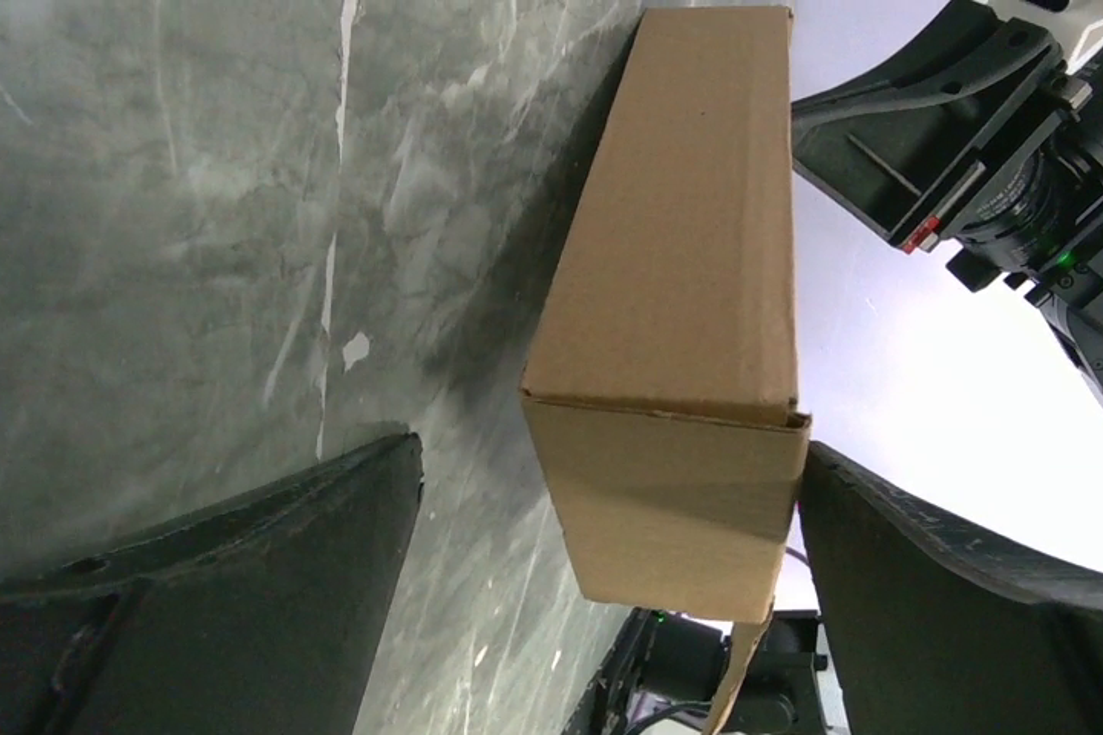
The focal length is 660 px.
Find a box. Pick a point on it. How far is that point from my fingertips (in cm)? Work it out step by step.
Where the fingertips would meet: at (603, 449), depth ≈ 14.9 cm
Box: at (657, 386), depth ≈ 11.7 cm
Forward = object depth - fingertip depth = 11.7 - 14.9 = -3.2 cm
Right of the fingertips ≈ 1.1 cm
Down from the fingertips ≈ -1.5 cm
Straight-line distance = sqrt(forward^2 + right^2 + down^2) = sqrt((-3.2)^2 + 1.1^2 + (-1.5)^2) = 3.7 cm
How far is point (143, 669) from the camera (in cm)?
6.5
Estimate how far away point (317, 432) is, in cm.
12.3
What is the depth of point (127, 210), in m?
0.08
